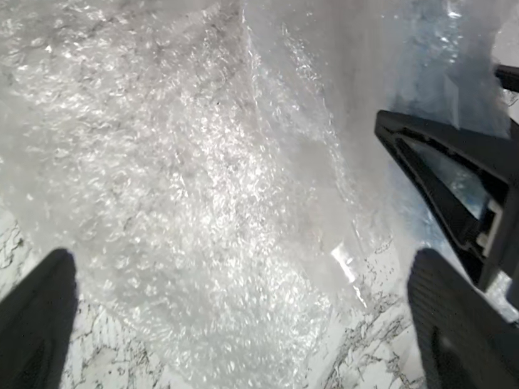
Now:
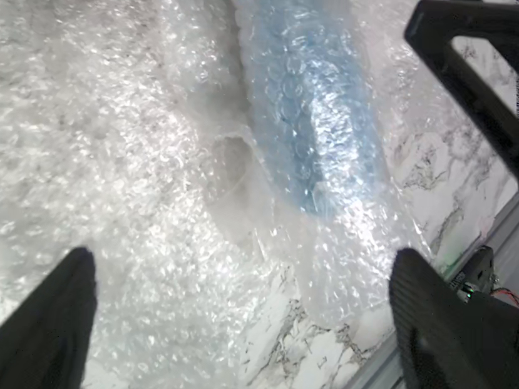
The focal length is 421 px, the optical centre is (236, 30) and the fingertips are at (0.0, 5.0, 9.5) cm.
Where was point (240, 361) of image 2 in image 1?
[301, 386]
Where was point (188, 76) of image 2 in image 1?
[270, 121]
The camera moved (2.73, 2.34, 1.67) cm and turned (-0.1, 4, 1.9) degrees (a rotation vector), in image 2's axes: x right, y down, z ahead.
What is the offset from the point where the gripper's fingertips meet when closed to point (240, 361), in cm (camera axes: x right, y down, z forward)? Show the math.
In image 1: (301, 386)
Lens distortion: small
Corrected for the turn = (301, 386) rotated by (0.1, -4, -1.9) degrees = (283, 380)
Disparity in x = 283 − 240 = 43 px
Pixels from centre = 283 − 236 = 47 px
Depth = (focal length × move right − pixels from centre × move ahead) ÷ disparity = (421 × 2.73 − 47 × 1.67) ÷ 43 = (1149.33 − 78.49) ÷ 43 = 1070.84 ÷ 43 = 24.9 cm
Right of the camera ≈ 0.2 cm
Down from the camera ≈ 18.4 cm
Offset = (right, down, depth) − fingertips = (0.2, 18.4, 24.9) − (0.0, 5.0, 9.5) = (0.2, 13.4, 15.4) cm
Would closing now pinch that exact spot? no
